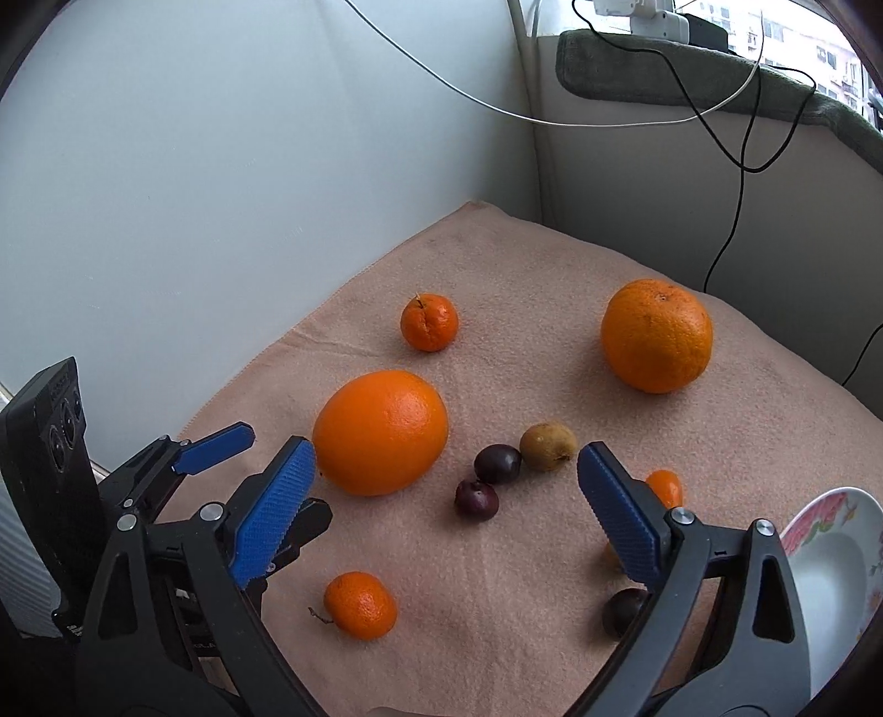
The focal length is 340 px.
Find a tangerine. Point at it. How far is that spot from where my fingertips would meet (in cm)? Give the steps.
Where the fingertips would meet: pixel (446, 442), depth ≈ 12.9 cm
Tangerine: pixel (430, 322), depth ≈ 22.6 cm
Forward = object depth - fingertip depth = 22.6 - 12.9 = 9.7 cm
Right of the fingertips ≈ -1.0 cm
Down from the fingertips ≈ -5.4 cm
Straight-line distance = √(forward² + right² + down²) = √(9.7² + (-1.0)² + (-5.4)²) = 11.1 cm
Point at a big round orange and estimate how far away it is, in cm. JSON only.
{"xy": [381, 432], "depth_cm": 15.4}
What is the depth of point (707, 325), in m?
0.149
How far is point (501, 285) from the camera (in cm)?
26.9
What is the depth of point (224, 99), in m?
0.147
